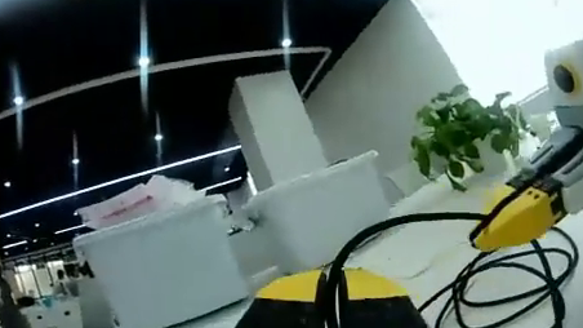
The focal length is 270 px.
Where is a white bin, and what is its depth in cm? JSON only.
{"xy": [307, 216], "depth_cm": 67.1}
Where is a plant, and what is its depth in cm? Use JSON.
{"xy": [457, 120], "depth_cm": 82.8}
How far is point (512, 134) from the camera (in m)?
0.757
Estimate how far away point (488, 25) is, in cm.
210.2
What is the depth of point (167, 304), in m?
0.463
